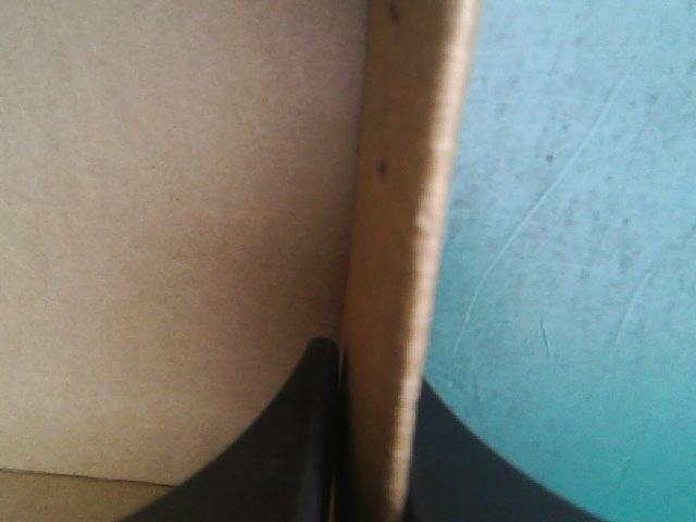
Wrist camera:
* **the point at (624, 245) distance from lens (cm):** 16.5
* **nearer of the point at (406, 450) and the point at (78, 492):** point at (406, 450)
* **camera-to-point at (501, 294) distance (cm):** 16.8
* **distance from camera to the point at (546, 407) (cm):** 17.6
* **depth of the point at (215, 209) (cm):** 16.1
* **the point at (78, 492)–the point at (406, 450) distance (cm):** 14.9
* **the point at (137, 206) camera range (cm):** 16.1
